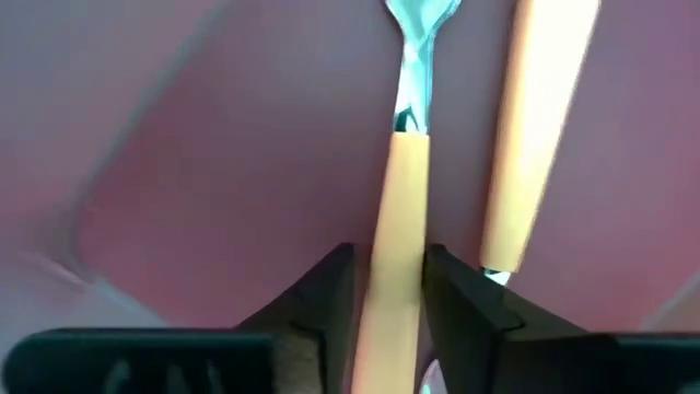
**Question:** With depth held fixed, what translation aligns the gripper with the tan handle at (396, 235), in cm?
**Answer:** 0.1 to the right, 1.0 up

**Question:** I want to know how far the tan handle at (396, 235) is from the camera. Answer in cm. Leave out the unit.
**Answer:** 10.2

